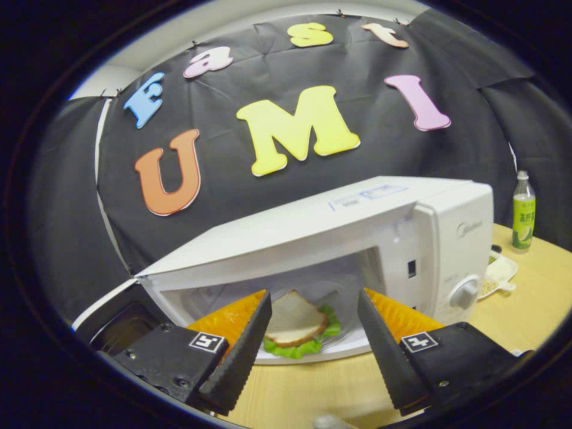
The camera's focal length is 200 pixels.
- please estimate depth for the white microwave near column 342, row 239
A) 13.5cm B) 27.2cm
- A
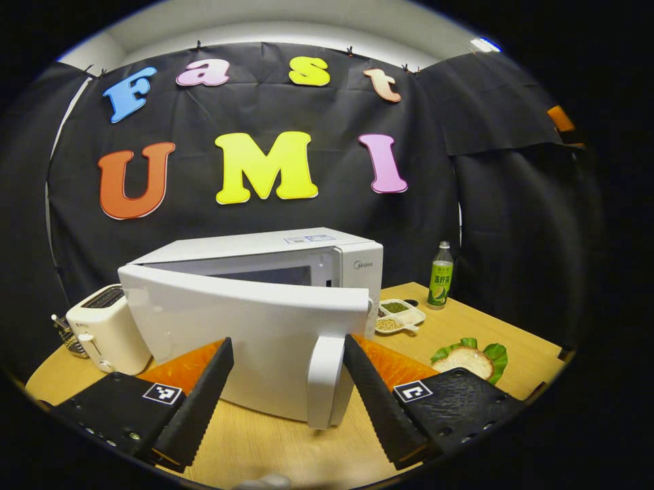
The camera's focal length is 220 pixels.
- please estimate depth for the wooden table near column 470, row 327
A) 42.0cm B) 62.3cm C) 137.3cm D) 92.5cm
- A
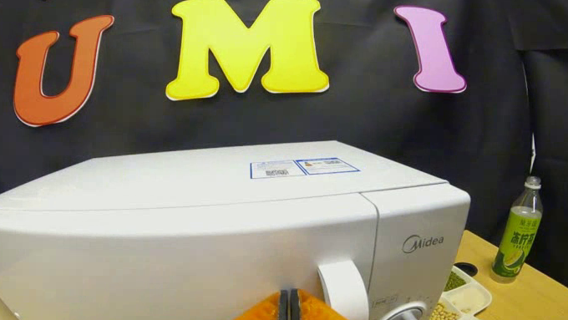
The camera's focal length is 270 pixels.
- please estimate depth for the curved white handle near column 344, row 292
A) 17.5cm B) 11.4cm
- B
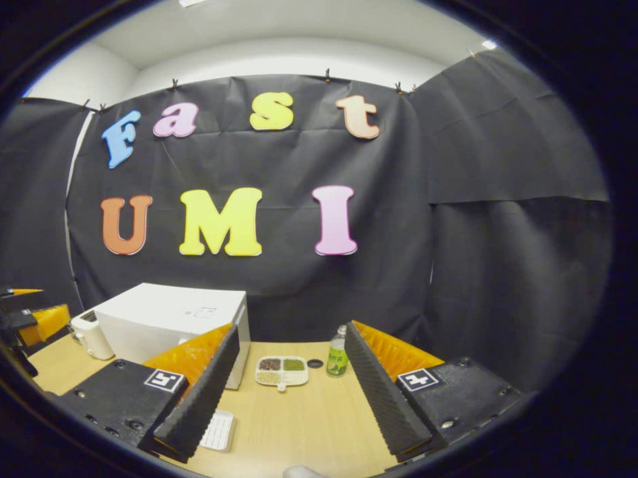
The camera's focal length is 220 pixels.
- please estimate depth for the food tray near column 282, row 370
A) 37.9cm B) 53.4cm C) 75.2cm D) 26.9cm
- B
